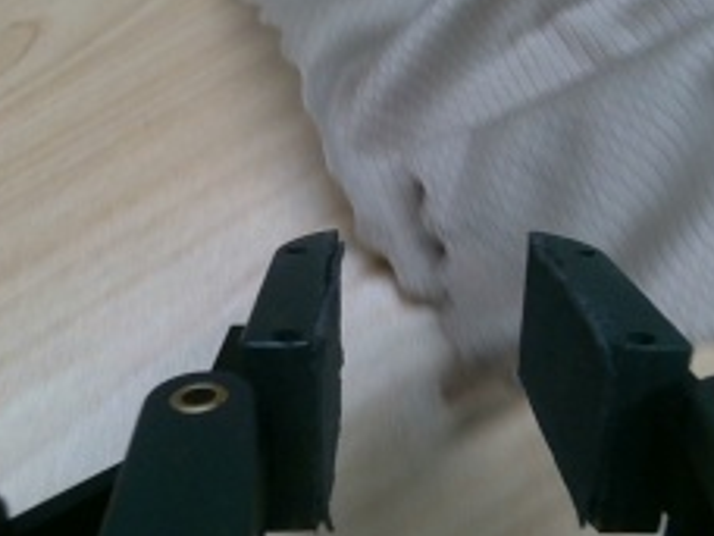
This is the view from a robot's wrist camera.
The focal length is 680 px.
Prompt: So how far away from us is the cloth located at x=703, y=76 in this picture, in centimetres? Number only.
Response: 13.7

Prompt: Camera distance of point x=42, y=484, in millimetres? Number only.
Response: 125

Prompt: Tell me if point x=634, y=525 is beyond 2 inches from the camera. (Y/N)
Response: Y

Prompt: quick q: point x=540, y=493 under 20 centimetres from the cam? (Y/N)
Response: Y

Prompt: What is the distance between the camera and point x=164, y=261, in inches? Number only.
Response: 5.7

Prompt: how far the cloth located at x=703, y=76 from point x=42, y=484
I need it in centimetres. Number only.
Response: 15.1

